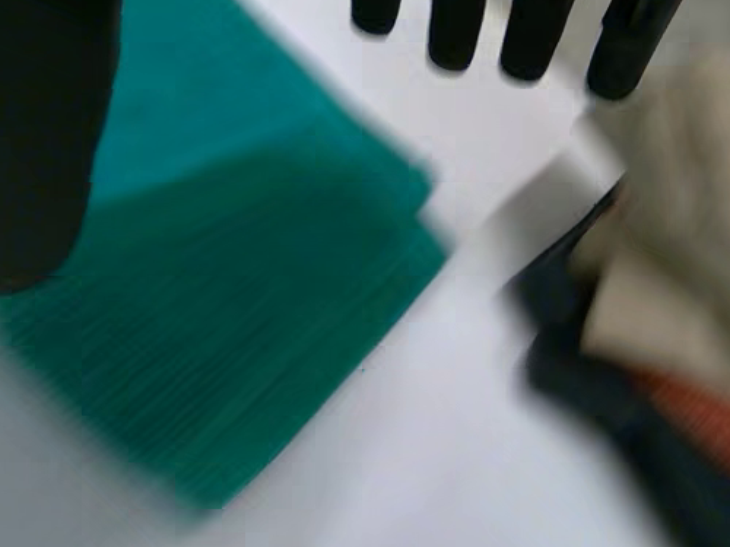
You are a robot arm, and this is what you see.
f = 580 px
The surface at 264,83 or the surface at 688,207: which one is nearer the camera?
surface at 688,207
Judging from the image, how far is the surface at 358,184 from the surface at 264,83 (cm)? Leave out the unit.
6.9
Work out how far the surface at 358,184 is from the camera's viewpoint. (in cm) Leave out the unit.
28.4
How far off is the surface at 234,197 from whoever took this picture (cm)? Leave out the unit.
23.0
